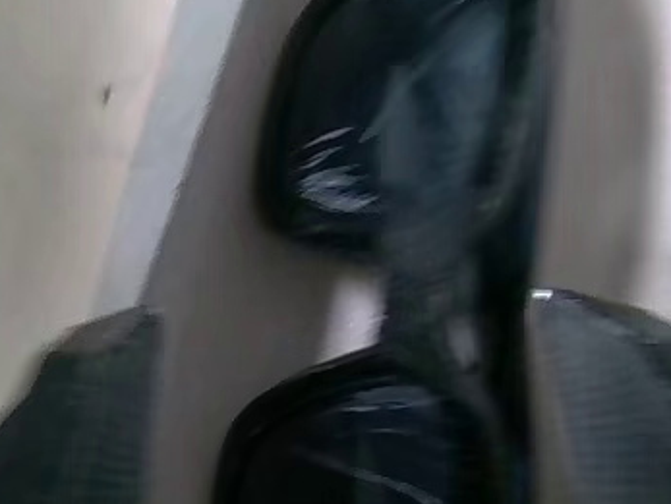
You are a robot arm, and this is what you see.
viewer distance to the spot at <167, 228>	12 cm
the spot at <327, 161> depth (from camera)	12 cm
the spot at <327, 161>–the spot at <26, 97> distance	8 cm
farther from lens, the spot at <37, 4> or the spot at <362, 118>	The spot at <37, 4>
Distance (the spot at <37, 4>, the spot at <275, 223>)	9 cm
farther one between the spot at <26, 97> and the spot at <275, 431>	The spot at <26, 97>
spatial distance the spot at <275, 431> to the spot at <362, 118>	5 cm
